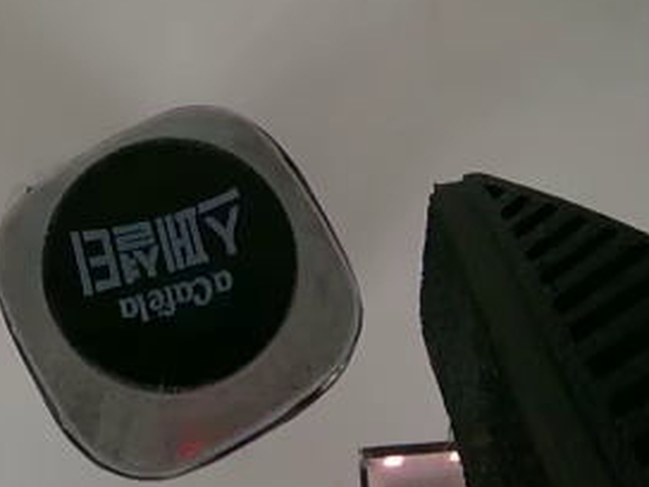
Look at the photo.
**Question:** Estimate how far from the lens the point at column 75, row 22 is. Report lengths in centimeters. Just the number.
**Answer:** 30.7

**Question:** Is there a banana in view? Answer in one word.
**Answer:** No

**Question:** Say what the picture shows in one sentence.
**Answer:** A rounded-square container with a dark circle and pale lettering sits beside a black ridged gripper finger against a plain grey background.

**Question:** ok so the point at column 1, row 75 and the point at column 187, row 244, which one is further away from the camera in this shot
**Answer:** point at column 1, row 75

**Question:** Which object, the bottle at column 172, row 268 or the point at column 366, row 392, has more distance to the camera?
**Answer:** point at column 366, row 392

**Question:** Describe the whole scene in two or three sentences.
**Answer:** On the left is a greyish, rounded-square container, seen end-on, with a dark circle bearing Korean text and the word "aCafela" upside down. A black gripper finger with ridges comes in from the right. The background is plain grey, with a small pale pinkish rectangle with bright spots at the bottom edge.

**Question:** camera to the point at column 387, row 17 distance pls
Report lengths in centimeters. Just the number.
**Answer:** 32.2

